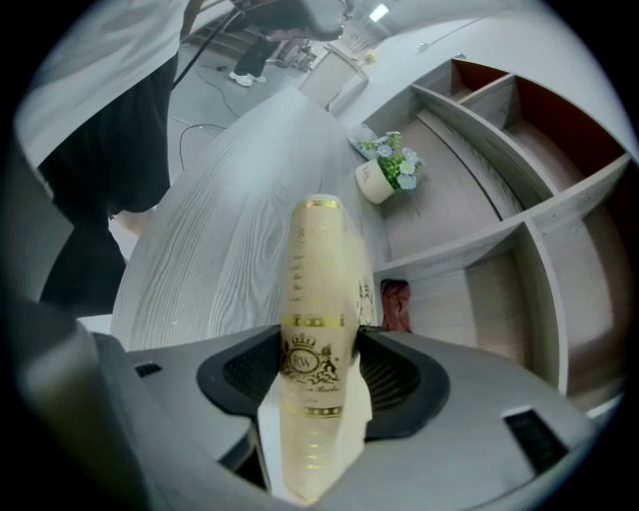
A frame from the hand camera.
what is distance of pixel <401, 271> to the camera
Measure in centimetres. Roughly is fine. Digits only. 26
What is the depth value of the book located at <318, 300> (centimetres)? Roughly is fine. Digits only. 10
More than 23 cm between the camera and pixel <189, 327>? No.
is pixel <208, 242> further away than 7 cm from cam Yes.
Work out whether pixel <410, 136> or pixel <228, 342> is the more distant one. pixel <410, 136>
